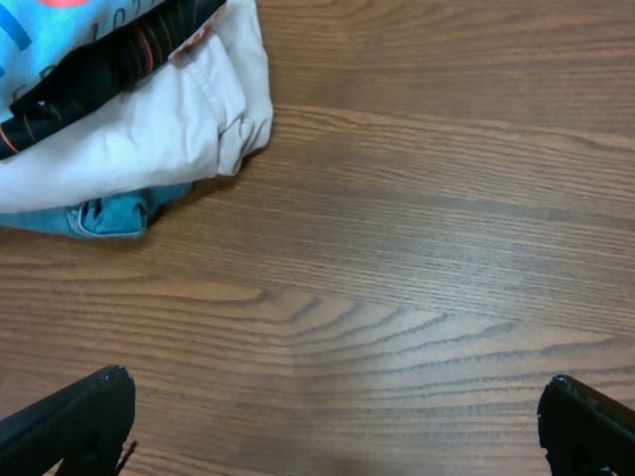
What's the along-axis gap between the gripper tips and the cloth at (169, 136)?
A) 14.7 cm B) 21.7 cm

B)

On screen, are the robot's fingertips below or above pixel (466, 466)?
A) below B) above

B)

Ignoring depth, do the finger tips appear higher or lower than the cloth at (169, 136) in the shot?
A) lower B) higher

A)

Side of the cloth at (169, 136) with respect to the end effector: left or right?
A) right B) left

B)

